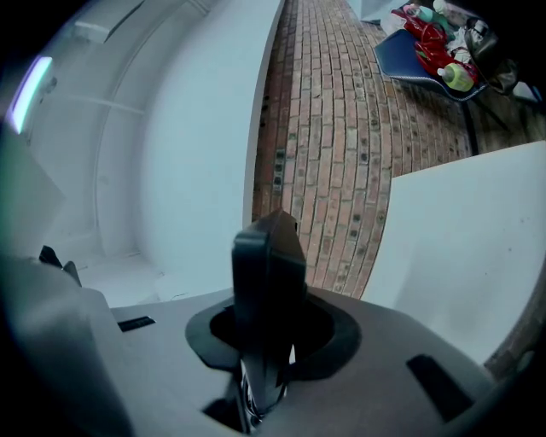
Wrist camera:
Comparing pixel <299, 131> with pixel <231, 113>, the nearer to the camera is pixel <231, 113>.
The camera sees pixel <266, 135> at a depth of 0.54 m.
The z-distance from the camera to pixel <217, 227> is 0.43 m.
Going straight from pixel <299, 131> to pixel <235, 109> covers 0.29 m.
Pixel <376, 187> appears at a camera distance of 0.44 m.
